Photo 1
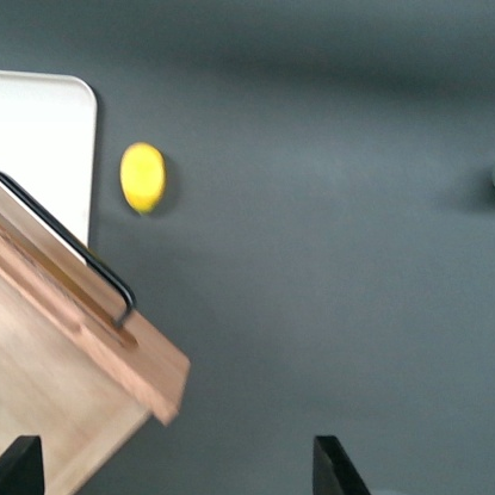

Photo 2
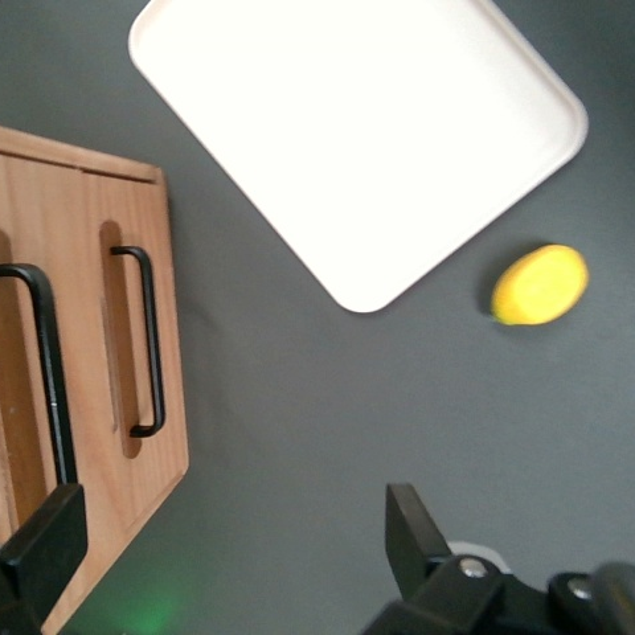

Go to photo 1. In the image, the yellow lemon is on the left.
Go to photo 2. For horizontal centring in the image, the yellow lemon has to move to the left.
